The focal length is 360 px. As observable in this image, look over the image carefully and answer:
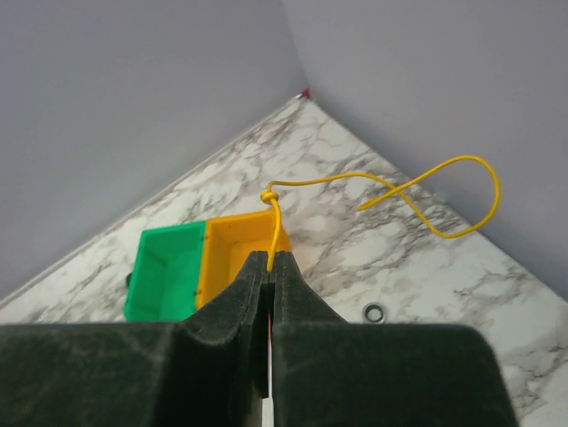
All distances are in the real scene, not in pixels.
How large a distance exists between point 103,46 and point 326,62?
0.37 metres

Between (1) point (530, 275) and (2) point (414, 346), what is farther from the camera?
(1) point (530, 275)

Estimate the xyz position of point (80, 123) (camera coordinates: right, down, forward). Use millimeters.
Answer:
(-340, -150, 591)

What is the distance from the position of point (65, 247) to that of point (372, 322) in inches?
24.74

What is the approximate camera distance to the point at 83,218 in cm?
71.3

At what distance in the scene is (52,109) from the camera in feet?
1.82

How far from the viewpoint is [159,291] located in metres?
0.60

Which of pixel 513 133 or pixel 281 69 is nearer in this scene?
pixel 513 133

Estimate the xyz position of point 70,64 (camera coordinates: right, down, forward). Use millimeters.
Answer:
(-320, -222, 530)

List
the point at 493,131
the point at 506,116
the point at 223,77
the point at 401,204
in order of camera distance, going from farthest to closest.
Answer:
the point at 223,77
the point at 401,204
the point at 493,131
the point at 506,116

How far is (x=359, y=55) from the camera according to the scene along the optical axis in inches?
21.73

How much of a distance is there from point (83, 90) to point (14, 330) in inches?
25.10

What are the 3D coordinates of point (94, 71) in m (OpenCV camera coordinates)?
(-0.295, -0.222, 0.553)

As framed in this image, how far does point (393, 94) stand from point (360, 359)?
567 mm

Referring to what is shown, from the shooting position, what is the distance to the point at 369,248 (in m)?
0.55

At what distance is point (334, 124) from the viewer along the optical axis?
2.340 feet

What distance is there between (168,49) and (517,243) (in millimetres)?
615

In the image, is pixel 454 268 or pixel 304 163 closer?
pixel 454 268

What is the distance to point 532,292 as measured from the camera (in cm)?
45.5

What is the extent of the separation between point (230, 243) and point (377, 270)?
24.7 centimetres

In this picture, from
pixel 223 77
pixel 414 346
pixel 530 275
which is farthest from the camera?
pixel 223 77

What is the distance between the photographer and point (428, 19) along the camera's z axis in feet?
1.28

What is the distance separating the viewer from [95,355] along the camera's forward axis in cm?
3.2
